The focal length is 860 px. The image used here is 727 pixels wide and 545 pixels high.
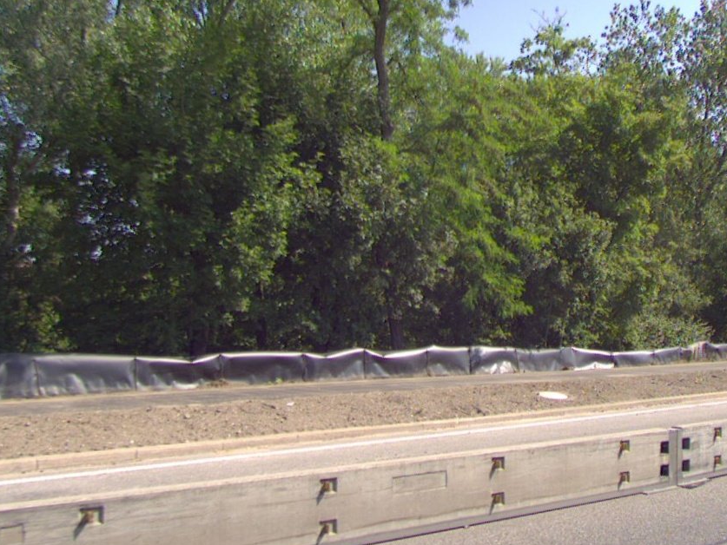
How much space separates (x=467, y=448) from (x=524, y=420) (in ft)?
9.76

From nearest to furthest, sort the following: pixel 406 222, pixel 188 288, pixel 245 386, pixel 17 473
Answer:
pixel 17 473, pixel 245 386, pixel 188 288, pixel 406 222

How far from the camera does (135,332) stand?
1938 centimetres

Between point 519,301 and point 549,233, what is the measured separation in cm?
209

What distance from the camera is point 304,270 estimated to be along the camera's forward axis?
18027 mm

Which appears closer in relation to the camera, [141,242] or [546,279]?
[141,242]

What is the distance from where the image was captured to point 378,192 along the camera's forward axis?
57.8 ft

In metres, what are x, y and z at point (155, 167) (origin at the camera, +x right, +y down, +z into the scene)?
(-3.65, -1.80, 15.67)

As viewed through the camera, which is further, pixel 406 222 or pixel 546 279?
pixel 546 279

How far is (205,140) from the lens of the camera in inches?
637

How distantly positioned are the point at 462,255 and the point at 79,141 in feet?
29.5

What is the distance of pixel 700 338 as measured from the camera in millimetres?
28735

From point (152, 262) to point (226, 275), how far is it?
1.54m

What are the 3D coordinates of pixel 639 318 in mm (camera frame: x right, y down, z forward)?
(9323, 1476, 28508)

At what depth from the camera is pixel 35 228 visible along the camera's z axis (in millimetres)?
19110

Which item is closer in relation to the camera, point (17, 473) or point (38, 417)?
point (17, 473)

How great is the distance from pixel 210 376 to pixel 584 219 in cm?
1080

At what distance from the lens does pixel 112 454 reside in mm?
9013

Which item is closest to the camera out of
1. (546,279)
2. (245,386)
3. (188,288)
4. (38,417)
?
(38,417)

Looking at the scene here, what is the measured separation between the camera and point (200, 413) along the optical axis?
35.9 feet

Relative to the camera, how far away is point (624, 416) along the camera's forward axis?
12.9 metres

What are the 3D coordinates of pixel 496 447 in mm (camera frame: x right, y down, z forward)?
(1562, 1974, 9959)

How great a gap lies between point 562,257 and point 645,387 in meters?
6.20
